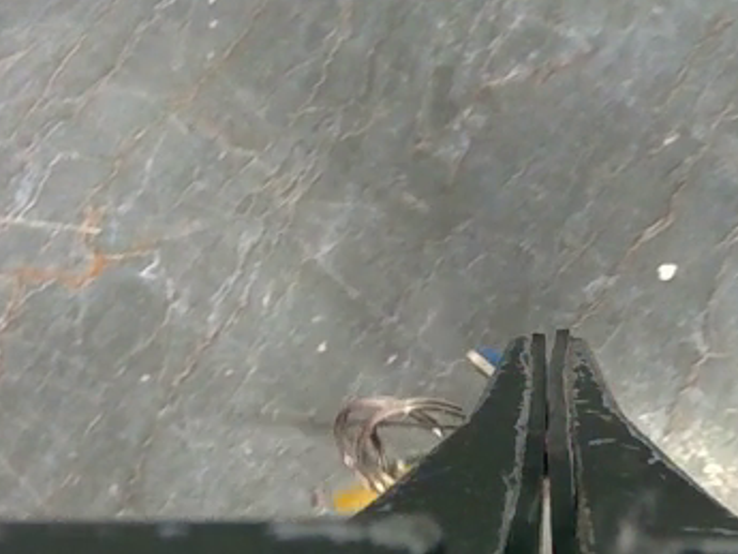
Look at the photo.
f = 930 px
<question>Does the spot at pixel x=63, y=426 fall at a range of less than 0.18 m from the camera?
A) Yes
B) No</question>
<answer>B</answer>
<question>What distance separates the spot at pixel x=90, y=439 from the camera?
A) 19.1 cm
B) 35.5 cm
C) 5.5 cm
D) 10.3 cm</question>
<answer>B</answer>
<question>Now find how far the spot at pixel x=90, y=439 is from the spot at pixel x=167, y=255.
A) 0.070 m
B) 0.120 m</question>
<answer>A</answer>
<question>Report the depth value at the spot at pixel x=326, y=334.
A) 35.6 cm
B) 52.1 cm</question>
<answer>A</answer>
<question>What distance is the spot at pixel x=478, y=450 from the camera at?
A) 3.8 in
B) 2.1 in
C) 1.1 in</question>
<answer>A</answer>
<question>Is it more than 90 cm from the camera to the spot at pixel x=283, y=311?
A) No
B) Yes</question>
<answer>A</answer>
